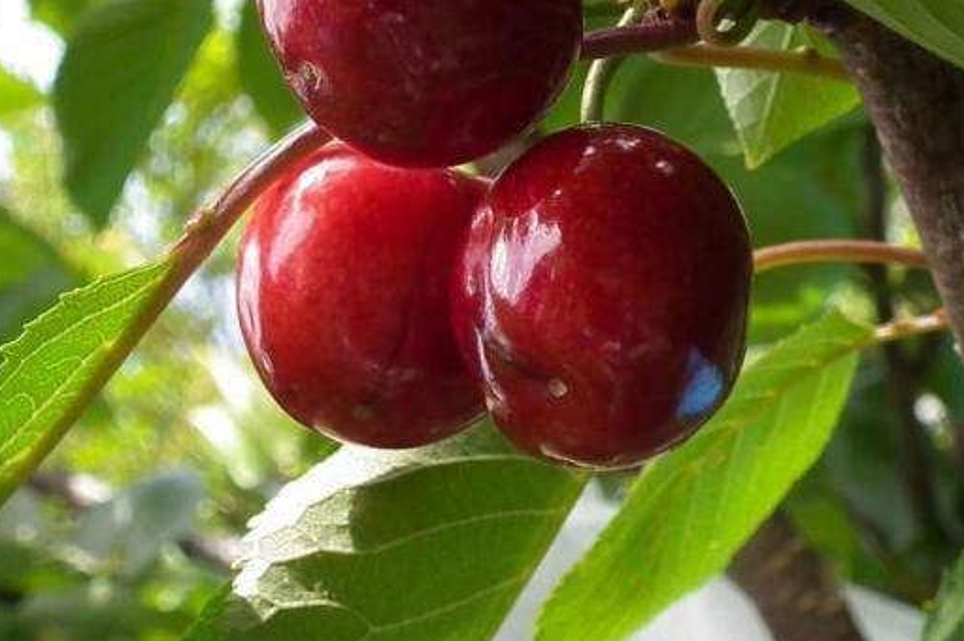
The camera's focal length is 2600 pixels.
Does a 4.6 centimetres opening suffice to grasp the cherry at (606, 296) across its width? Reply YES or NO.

YES

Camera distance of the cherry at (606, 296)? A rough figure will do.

The cherry at (606, 296) sits about 17 centimetres away.

